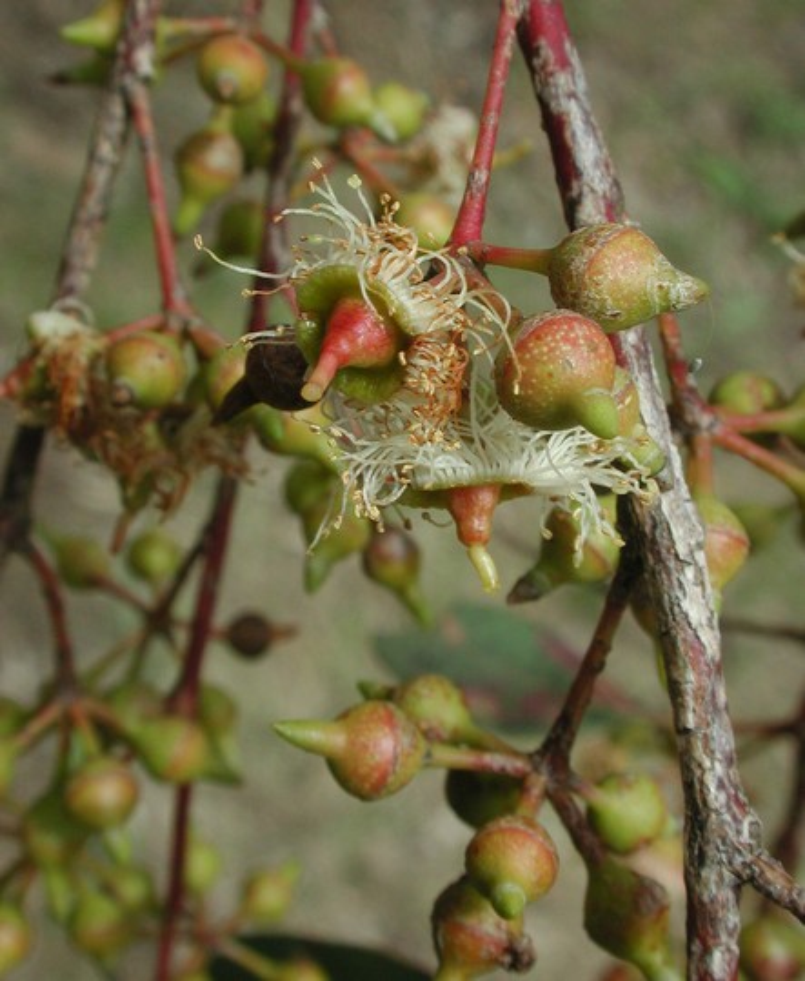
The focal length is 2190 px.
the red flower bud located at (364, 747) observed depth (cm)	20.3
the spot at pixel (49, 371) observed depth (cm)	24.2
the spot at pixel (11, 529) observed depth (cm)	26.5
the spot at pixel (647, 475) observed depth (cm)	18.8
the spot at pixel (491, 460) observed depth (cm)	19.2
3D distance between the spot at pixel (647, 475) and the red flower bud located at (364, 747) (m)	0.038
